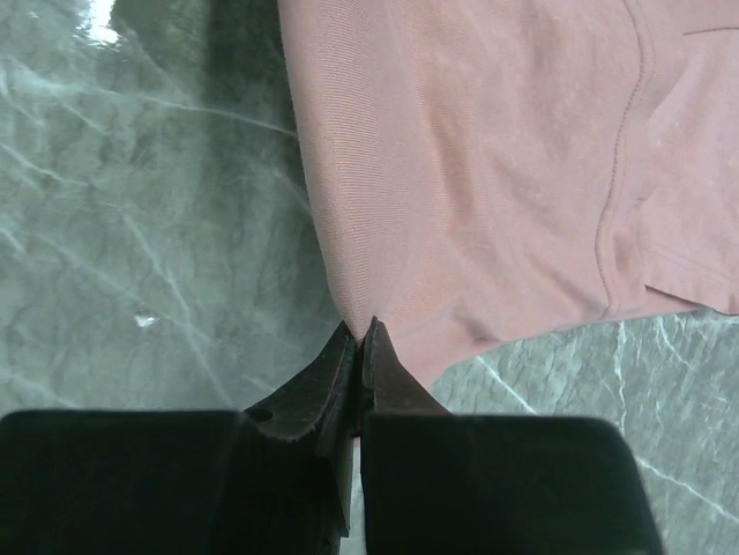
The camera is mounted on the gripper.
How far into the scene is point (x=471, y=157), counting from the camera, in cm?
19.4 centimeters
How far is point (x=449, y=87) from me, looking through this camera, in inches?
7.3 inches
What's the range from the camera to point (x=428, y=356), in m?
0.205 meters
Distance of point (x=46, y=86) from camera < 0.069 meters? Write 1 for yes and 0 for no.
0
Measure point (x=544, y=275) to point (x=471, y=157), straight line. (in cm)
7.1 centimeters
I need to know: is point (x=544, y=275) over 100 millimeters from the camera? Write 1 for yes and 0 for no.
1
